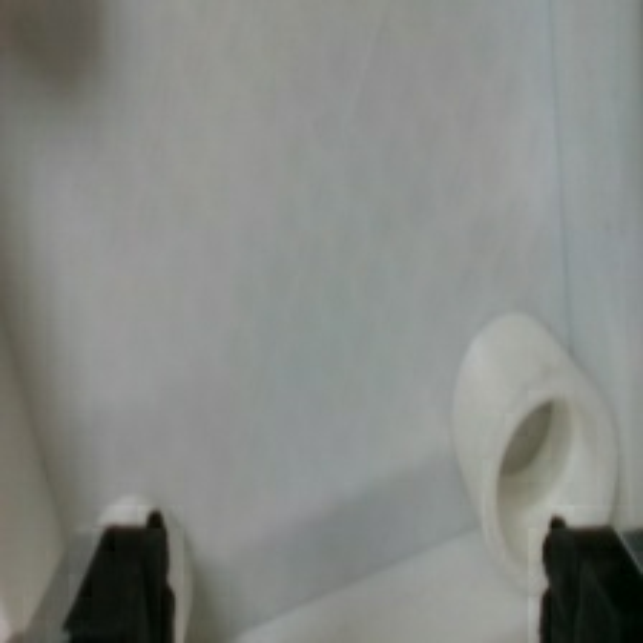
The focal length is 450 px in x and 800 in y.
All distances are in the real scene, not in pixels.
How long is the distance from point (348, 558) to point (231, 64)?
89mm

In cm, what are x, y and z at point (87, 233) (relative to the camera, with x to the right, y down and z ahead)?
(-6.4, -1.2, 12.2)

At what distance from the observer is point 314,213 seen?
123 mm

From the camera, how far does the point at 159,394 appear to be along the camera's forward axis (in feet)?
0.428

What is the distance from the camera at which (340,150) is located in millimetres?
120

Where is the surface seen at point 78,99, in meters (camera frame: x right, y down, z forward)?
(-0.063, -0.031, 0.117)

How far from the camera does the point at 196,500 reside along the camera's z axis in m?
0.137

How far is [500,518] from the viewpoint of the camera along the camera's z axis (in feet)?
0.406

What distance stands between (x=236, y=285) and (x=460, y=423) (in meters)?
0.066

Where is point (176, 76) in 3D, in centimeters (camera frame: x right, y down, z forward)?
(-3.8, -3.5, 11.6)

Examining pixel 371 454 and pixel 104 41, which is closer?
pixel 104 41

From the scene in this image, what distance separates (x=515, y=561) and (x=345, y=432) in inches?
1.94

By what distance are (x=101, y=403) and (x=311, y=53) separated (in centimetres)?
8.1

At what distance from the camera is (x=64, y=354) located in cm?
12.8

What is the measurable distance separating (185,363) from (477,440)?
81 mm

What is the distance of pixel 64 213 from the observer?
121 mm

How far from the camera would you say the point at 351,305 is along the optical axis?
128 mm

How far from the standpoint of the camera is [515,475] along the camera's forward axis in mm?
134

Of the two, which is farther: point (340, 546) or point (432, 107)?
point (340, 546)

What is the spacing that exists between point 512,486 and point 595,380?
0.092ft

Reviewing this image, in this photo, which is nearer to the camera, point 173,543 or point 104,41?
point 104,41
